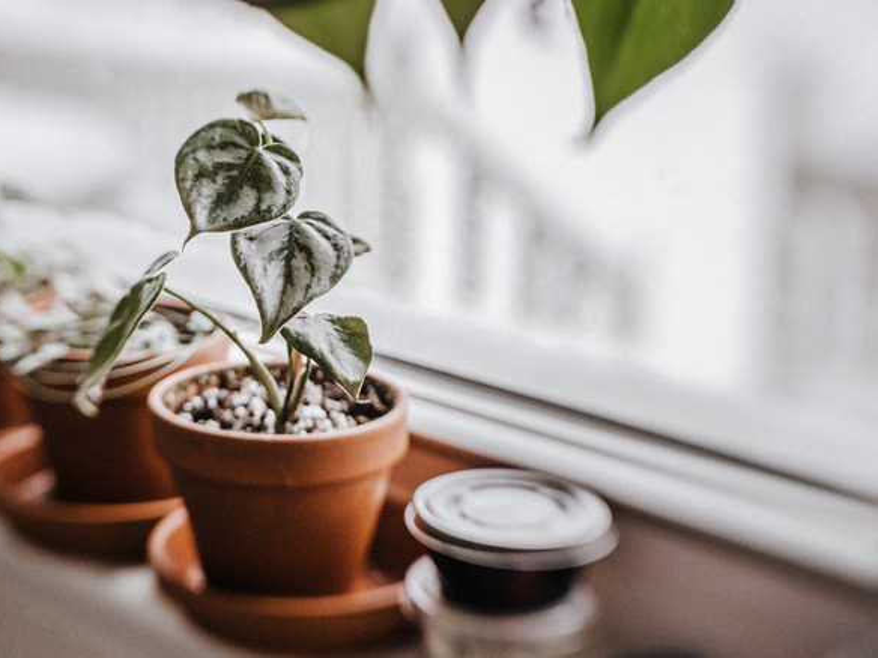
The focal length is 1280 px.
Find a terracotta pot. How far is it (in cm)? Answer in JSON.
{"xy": [281, 495], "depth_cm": 41.8}
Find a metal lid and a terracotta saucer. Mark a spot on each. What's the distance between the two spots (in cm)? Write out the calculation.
Metal lid: pixel (511, 520), depth ≈ 41.6 cm
Terracotta saucer: pixel (275, 613), depth ≈ 43.3 cm
Difference in the image plane ≈ 8.4 cm
Depth difference = 43.3 − 41.6 = 1.7 cm
Straight-line distance = √(difference in the image plane² + depth difference²) = √(8.4² + 1.7²) = 8.6 cm
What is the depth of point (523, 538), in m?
0.403
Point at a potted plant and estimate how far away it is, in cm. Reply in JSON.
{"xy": [274, 416], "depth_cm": 43.4}
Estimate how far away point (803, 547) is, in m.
0.382
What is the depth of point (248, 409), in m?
0.441
